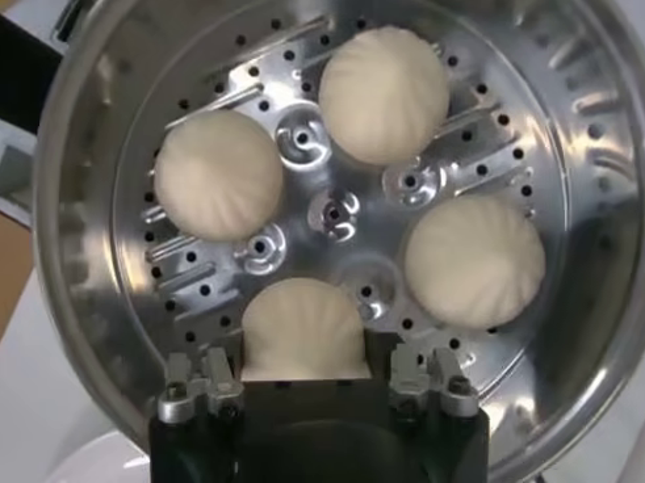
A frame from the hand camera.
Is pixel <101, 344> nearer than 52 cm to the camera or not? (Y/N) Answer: Y.
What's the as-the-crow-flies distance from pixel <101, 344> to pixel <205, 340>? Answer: Approx. 6.9 cm.
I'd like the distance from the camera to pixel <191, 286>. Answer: Approx. 27.1 cm.
